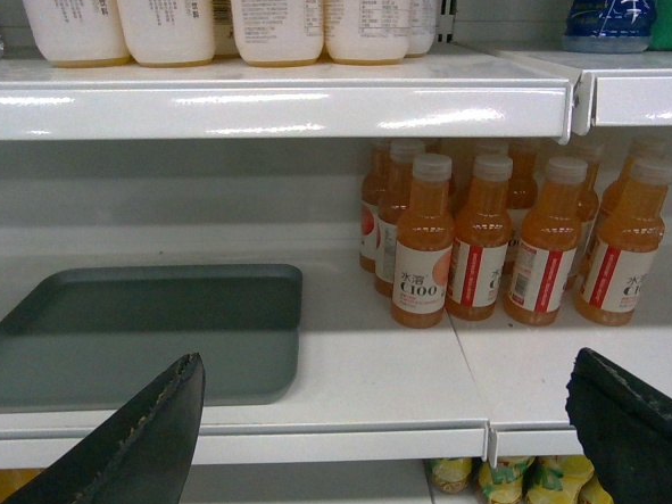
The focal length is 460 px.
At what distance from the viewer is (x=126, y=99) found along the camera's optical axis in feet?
0.912

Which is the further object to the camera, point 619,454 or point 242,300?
point 242,300

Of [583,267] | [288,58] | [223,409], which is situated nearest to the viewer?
[288,58]

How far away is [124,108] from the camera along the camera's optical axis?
0.279 meters

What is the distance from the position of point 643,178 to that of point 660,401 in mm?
480

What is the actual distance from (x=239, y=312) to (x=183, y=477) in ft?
1.547

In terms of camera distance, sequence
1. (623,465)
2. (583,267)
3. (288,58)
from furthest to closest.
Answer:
(583,267)
(288,58)
(623,465)

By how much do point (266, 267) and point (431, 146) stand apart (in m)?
0.273

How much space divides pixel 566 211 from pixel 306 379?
330mm

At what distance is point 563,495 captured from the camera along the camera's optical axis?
57.5cm

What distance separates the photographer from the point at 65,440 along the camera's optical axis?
39.9 cm

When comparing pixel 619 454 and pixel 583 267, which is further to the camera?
pixel 583 267

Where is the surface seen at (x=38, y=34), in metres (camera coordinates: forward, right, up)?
(0.328, -0.211, 0.154)

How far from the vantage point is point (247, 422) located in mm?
408

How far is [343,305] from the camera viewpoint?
0.573 m

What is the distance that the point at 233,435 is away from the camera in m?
0.402

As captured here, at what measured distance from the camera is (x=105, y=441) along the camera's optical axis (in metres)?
0.071

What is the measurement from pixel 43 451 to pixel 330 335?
29.1 centimetres

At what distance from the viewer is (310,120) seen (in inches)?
11.25

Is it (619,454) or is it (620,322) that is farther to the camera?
(620,322)

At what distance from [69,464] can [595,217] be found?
600mm

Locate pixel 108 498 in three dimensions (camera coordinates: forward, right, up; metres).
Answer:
(0.066, -0.033, -0.036)

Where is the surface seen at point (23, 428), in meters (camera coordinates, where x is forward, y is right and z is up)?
(0.405, -0.280, -0.159)
